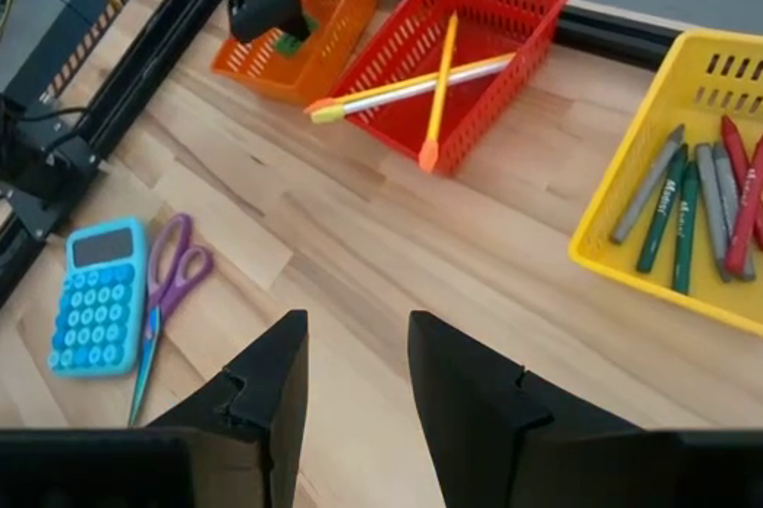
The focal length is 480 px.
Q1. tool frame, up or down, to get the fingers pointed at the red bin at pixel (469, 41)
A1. Up

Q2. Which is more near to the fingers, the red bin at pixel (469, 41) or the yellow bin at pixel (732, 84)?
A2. The yellow bin

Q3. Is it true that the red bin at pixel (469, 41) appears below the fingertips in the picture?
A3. No

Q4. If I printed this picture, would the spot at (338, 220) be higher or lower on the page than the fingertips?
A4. Higher

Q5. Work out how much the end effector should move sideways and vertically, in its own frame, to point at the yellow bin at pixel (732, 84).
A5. 9.2 inches right; 1.9 inches up

